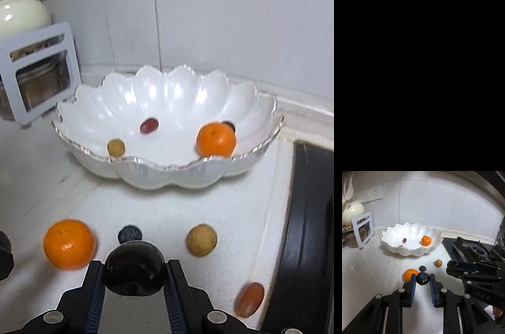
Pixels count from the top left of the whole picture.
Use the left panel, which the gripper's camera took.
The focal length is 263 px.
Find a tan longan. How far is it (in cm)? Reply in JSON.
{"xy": [201, 241], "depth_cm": 20.7}
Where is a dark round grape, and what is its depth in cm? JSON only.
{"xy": [135, 268], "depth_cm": 11.1}
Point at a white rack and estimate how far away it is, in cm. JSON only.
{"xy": [41, 75], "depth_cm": 44.9}
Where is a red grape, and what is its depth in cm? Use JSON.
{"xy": [149, 124], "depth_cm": 35.8}
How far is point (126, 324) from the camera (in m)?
0.181
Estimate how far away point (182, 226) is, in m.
0.247
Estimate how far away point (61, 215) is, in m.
0.274
